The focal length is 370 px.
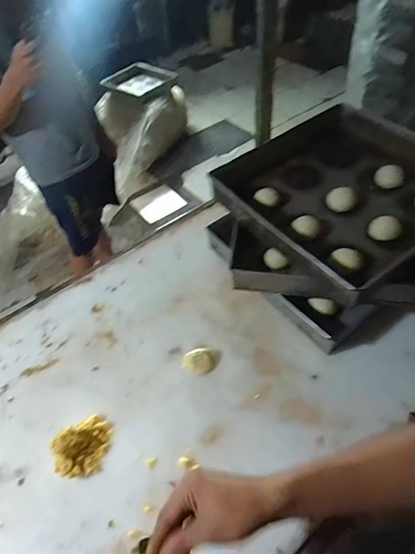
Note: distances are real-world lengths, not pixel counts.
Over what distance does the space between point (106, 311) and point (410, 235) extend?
0.666m

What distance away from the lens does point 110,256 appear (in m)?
2.279

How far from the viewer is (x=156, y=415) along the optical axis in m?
0.707

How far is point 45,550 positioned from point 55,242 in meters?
1.573

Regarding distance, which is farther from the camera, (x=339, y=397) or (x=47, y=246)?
(x=47, y=246)

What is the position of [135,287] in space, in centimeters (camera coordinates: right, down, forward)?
(-17.7, 2.6, 91.0)

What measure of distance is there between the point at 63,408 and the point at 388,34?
2196 mm

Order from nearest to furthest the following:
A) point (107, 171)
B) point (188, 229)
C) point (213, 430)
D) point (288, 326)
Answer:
point (213, 430)
point (288, 326)
point (188, 229)
point (107, 171)

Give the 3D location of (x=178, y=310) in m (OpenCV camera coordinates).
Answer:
(-0.067, 0.078, 0.863)

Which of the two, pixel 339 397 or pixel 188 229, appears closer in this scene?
pixel 339 397

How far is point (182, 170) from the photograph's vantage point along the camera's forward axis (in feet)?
8.629

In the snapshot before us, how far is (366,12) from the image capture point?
203.6cm

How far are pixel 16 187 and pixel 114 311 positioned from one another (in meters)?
1.733

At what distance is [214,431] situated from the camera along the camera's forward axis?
0.681 m

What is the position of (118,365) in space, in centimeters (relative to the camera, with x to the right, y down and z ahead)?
(-18.5, 18.4, 77.5)

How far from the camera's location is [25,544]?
0.591 m

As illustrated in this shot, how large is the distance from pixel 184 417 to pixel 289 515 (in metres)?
0.318

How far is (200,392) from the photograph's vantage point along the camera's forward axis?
0.719 meters

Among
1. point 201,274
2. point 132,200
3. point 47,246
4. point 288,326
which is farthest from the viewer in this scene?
point 132,200

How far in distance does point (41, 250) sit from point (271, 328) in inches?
62.32

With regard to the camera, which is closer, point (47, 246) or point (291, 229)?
point (291, 229)

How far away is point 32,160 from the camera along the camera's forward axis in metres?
1.414

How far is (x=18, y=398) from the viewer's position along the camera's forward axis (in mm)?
755
